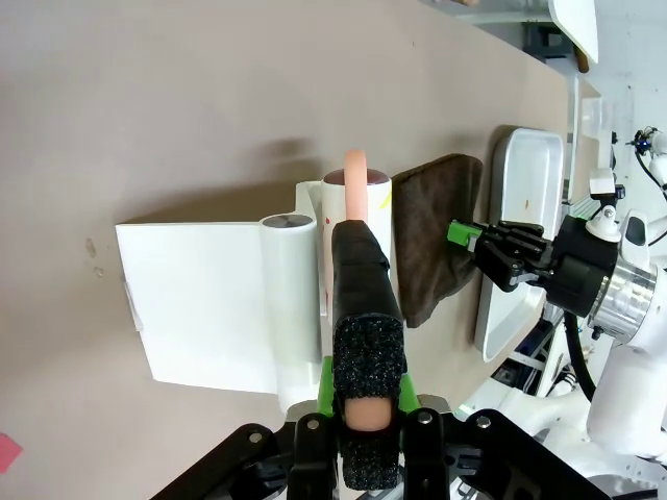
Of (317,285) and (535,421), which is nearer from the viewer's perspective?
(317,285)

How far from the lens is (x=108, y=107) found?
0.161m

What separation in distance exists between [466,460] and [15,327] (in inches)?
8.61

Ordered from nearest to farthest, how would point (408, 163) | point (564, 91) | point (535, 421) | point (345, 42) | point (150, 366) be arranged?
point (150, 366) → point (345, 42) → point (408, 163) → point (564, 91) → point (535, 421)

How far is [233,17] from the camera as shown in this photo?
0.191m

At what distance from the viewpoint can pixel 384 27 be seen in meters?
0.274

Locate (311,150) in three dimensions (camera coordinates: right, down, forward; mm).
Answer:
(-16, -74, 260)

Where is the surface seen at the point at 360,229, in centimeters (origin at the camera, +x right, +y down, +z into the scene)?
(1.2, -1.2, 17.2)

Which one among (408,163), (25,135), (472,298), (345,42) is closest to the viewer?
(25,135)

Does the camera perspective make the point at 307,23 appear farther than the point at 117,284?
Yes

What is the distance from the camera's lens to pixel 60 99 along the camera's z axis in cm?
14.2

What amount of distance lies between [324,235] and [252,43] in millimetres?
129

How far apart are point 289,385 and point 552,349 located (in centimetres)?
195.4

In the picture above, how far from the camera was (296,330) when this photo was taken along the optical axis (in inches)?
6.80

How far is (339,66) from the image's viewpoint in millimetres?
255

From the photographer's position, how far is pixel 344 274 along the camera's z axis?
13.3 centimetres

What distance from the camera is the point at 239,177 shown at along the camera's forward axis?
22.7 centimetres

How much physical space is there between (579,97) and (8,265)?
6.254 ft

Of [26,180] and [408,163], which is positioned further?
[408,163]

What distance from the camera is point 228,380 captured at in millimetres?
206

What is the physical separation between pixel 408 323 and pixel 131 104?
328 mm

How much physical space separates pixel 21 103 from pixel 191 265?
0.409 ft

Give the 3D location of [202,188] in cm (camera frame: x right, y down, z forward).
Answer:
(-7.7, -4.0, 21.2)
